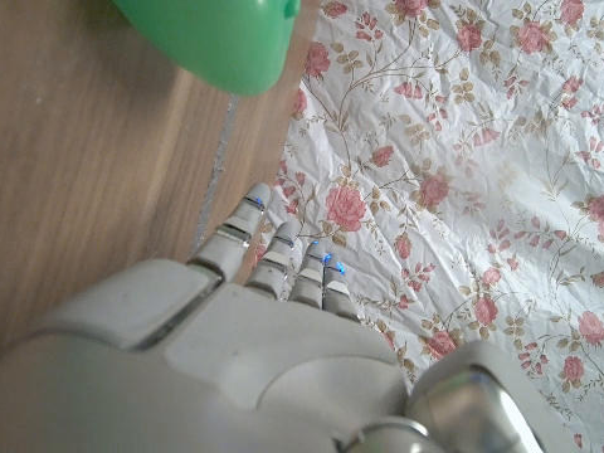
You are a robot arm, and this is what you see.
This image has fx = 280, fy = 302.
From this vantage point, how far off is pixel (x=537, y=118)? Give it in centimetres. 48.6 cm
How far is pixel (x=453, y=230) from where the picture was taken? Give it in centimetres. 50.6 cm
From where the camera sits, does pixel (x=437, y=88) lie nearer than pixel (x=224, y=151)? True or false? False
Report the point-to-point distance between pixel (x=437, y=88) and pixel (x=224, y=151). Give it in centimetres. 43.8 cm
